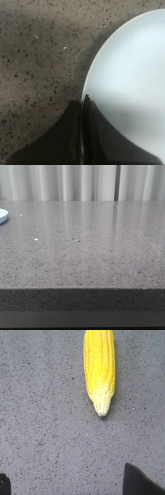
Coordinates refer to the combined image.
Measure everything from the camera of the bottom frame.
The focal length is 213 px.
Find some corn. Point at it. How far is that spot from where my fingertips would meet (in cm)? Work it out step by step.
Where the fingertips would meet: at (69, 487), depth ≈ 11.7 cm
Corn: at (99, 367), depth ≈ 31.5 cm
Ahead = object depth - fingertip depth = 31.5 - 11.7 = 19.8 cm
Right of the fingertips ≈ 4.9 cm
Down from the fingertips ≈ -12.2 cm
Total distance = √(ahead² + right² + down²) = √(19.8² + 4.9² + (-12.2)²) = 23.8 cm
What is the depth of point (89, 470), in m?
0.28
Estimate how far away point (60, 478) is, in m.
0.27
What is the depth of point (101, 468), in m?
0.28
